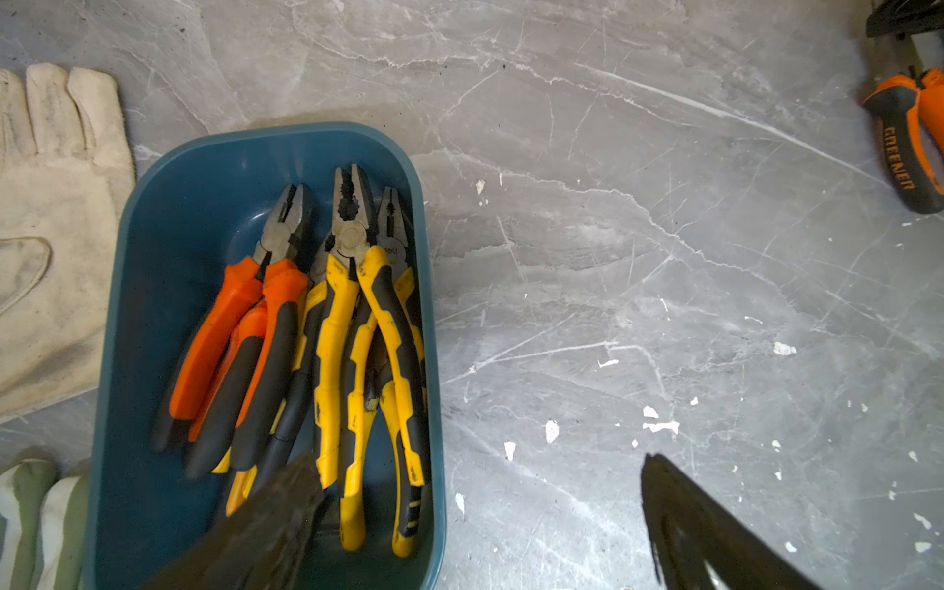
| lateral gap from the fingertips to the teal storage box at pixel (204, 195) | 0.17 m to the left |
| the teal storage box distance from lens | 0.21 m |
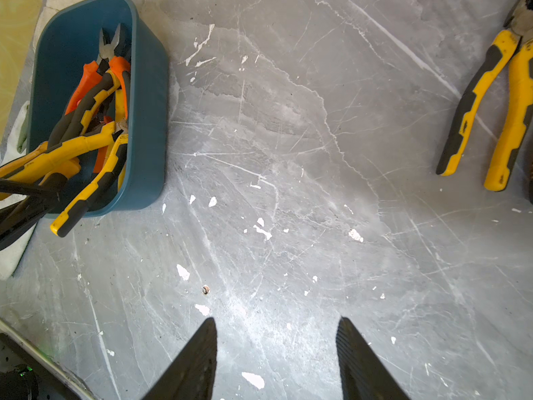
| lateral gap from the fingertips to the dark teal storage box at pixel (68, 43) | 0.27 m to the left |
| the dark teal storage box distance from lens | 0.30 m |
